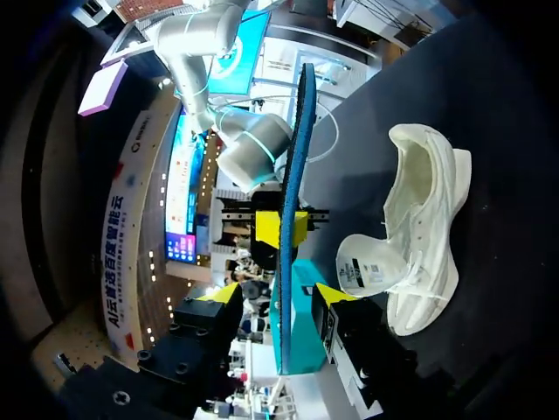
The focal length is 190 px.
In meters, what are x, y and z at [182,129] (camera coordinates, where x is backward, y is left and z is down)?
(-5.889, 3.689, -3.241)

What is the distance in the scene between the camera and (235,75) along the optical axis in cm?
115.6

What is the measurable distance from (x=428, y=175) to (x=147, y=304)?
8.050 metres

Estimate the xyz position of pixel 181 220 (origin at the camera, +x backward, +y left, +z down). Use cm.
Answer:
(-641.7, 371.8, 25.4)

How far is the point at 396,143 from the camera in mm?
187

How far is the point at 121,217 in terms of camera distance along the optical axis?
191.41 inches

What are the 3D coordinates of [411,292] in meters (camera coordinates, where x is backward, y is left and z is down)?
(-0.162, -0.159, 0.093)

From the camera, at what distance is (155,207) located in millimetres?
5934

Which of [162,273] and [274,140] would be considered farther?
[162,273]

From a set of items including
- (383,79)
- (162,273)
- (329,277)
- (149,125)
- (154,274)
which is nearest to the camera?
(383,79)

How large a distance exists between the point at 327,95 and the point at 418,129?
1546mm

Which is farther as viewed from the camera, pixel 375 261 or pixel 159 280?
pixel 159 280

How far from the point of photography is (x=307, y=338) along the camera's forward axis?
0.408 metres

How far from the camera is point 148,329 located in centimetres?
490.4

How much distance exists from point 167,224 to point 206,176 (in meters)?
2.532

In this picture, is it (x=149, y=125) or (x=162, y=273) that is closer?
(x=149, y=125)

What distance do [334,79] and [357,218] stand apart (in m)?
3.046

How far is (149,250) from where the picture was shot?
18.541 ft

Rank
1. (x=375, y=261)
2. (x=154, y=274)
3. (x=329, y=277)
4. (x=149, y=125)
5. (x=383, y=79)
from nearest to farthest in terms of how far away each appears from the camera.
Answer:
1. (x=375, y=261)
2. (x=383, y=79)
3. (x=329, y=277)
4. (x=149, y=125)
5. (x=154, y=274)

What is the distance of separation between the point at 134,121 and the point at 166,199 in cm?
336.7

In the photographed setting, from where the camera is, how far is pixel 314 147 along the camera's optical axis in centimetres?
88.4

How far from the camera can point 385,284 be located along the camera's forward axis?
159 mm

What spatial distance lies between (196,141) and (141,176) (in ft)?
8.023
